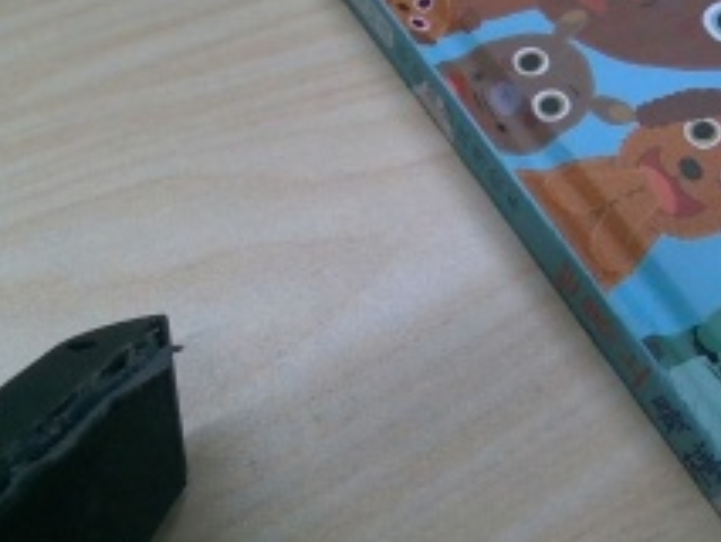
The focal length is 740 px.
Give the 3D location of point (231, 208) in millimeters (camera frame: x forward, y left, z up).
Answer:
(126, 21, 10)

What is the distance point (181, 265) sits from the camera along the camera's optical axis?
0.120 meters

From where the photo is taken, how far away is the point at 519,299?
0.386ft

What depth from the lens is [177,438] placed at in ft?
0.293

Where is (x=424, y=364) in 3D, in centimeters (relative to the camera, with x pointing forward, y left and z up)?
(11.1, -1.0, -1.4)

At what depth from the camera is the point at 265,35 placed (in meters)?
0.147

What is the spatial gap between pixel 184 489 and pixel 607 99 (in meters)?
0.087

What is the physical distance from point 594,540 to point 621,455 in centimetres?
1.4

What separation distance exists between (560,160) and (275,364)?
0.185 feet

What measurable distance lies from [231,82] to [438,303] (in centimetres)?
5.8

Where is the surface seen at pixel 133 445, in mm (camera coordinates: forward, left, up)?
(78, 23, -18)

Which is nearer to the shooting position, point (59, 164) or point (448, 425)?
point (448, 425)

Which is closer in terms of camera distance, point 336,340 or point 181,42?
point 336,340

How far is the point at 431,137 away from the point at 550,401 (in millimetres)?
54

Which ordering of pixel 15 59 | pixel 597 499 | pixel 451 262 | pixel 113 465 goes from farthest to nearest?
pixel 15 59
pixel 451 262
pixel 597 499
pixel 113 465

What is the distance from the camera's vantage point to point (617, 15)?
0.416 feet

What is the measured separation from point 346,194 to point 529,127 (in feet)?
0.109

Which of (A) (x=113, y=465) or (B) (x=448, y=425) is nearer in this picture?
(A) (x=113, y=465)

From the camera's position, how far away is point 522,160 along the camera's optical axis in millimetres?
122

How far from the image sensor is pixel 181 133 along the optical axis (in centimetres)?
13.4

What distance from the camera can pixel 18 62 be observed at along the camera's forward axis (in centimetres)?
14.1

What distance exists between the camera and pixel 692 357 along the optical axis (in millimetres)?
91

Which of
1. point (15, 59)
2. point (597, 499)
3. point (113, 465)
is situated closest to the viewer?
point (113, 465)
